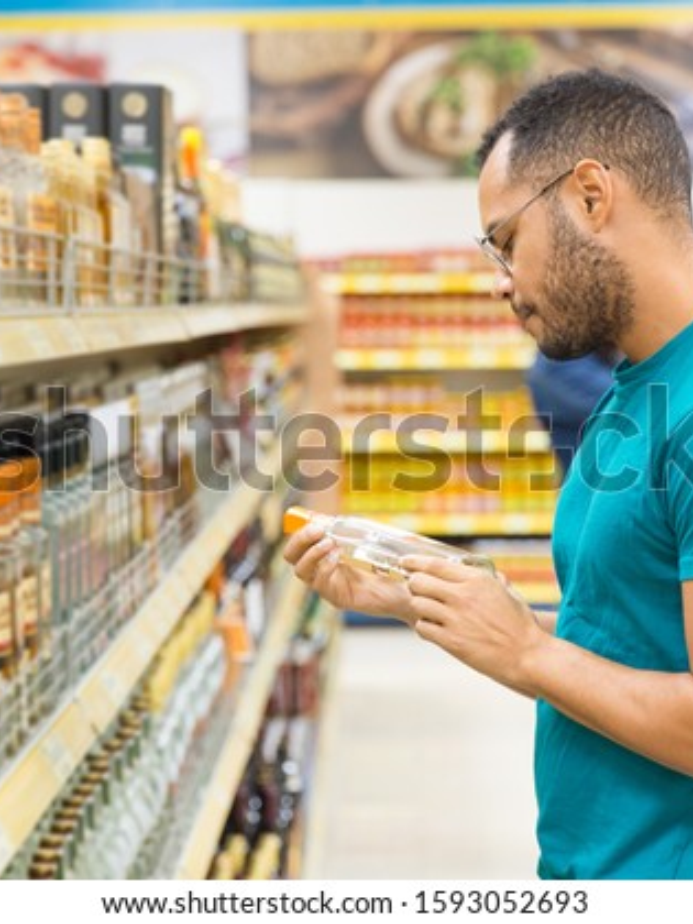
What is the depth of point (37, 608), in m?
1.869
